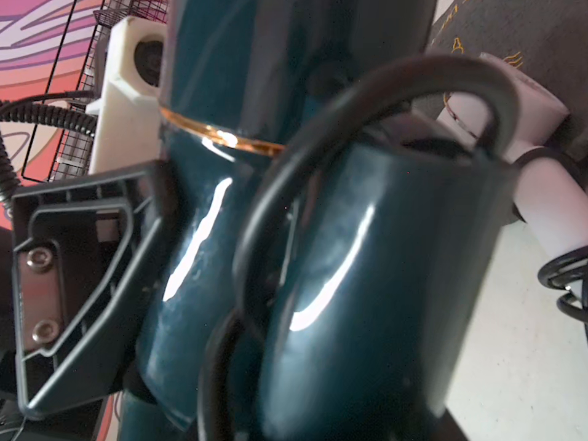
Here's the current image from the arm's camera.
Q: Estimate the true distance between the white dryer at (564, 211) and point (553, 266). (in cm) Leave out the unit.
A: 2.9
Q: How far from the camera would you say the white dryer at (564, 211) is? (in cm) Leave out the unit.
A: 21.2
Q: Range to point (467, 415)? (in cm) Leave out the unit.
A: 30.0
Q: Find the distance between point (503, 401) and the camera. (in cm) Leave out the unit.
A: 27.4
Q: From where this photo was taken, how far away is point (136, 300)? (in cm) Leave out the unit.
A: 11.9
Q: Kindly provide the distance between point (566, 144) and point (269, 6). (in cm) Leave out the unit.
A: 23.4
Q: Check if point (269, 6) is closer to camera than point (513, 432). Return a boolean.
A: True
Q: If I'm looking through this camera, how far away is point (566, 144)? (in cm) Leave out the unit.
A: 23.6
